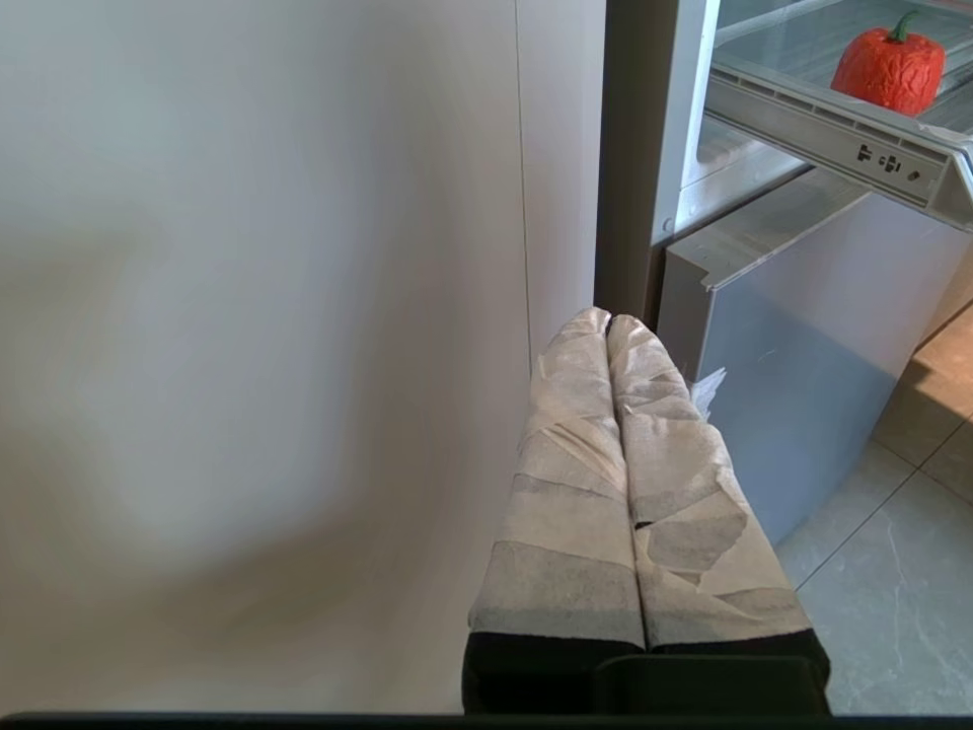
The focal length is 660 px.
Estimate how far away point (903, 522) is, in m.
1.209
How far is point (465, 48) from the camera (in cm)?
32.1
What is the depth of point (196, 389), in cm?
32.4
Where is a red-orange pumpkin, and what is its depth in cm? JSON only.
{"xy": [892, 62], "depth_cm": 48.3}
